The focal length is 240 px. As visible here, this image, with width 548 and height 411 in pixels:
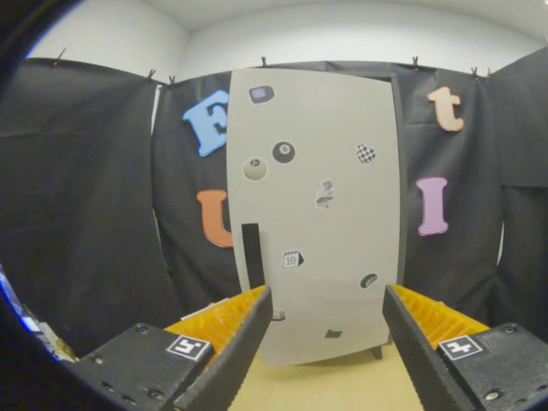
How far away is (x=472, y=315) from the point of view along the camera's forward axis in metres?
0.88

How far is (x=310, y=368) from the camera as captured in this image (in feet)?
1.90

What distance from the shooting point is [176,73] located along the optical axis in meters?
1.25

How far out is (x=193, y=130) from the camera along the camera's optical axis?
115.0cm

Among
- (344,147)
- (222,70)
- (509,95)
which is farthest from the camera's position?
(222,70)

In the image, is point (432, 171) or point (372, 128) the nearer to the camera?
point (372, 128)

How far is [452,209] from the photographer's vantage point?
2.943ft

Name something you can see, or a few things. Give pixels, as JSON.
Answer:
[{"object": "tall pale shoe cabinet", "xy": [317, 217]}, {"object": "light wooden floor", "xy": [324, 390]}, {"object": "black vertical handle", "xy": [253, 255]}]

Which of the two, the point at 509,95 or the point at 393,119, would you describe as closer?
the point at 393,119

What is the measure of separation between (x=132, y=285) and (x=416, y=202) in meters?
1.46

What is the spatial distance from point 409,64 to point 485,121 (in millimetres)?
551

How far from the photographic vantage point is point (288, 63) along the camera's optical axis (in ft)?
3.34

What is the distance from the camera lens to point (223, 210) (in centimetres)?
109.7

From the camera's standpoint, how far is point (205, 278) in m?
1.13

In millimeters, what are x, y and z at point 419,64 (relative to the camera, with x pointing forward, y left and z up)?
(884, -730, 895)

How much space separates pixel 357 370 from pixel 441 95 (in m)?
1.43

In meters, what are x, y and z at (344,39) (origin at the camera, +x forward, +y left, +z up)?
(0.980, -0.326, 1.083)

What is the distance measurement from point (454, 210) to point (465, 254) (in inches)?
11.23
